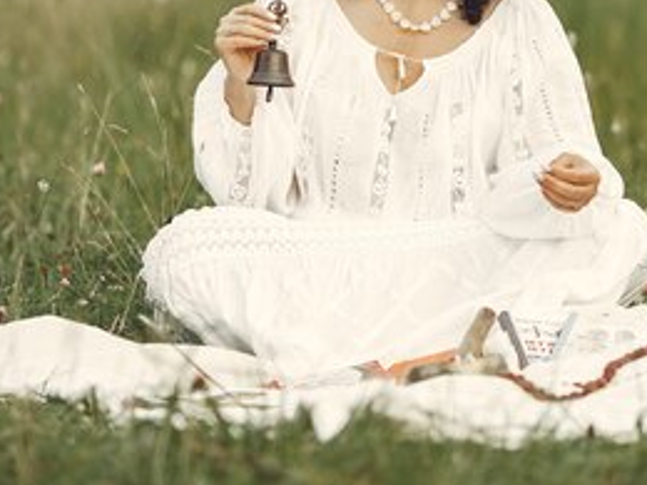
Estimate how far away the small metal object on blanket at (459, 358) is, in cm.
372.9
